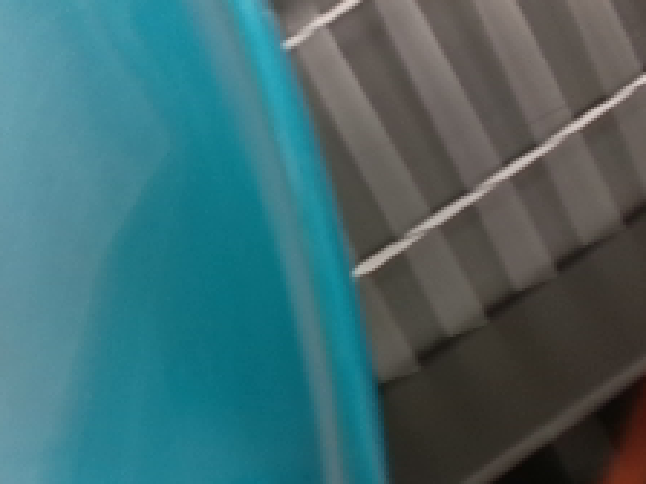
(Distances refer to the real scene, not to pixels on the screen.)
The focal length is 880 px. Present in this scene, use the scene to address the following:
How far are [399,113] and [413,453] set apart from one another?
0.127 meters

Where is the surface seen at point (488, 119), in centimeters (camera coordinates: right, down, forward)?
(6.2, -4.6, 33.4)

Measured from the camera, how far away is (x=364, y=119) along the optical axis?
1.070 ft

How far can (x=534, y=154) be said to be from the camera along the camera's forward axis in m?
0.337

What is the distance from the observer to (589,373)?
0.254 metres

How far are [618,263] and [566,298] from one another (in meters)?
0.022

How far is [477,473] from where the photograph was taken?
0.237 metres

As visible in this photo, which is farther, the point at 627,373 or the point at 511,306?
the point at 511,306

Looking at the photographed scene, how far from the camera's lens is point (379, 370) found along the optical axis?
0.340 meters

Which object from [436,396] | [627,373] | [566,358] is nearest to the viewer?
[627,373]

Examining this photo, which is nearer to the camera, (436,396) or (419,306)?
(436,396)

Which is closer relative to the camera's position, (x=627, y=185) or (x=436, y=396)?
(x=436, y=396)

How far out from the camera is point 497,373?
28.8 centimetres

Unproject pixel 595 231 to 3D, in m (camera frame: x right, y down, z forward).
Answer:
(0.106, -0.004, 0.345)

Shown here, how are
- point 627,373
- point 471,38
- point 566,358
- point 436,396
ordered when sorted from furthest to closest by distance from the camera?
1. point 471,38
2. point 436,396
3. point 566,358
4. point 627,373

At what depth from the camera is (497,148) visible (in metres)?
0.335

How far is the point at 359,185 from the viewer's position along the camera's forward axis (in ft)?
1.083

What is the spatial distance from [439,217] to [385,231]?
0.070 ft

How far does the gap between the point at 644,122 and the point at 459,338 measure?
0.109 metres

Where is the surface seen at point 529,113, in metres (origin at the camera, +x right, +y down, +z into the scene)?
(0.077, -0.048, 0.335)

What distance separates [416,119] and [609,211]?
0.085 metres

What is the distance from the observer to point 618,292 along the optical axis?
29.4 cm

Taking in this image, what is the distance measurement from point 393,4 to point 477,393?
140 millimetres
